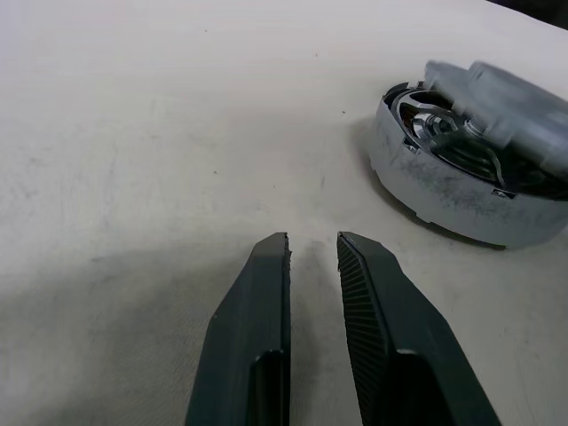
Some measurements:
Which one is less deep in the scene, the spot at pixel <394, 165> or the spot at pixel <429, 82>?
The spot at pixel <394, 165>
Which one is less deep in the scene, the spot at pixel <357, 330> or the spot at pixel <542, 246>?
The spot at pixel <357, 330>
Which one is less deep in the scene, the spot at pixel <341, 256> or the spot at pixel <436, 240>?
The spot at pixel <341, 256>
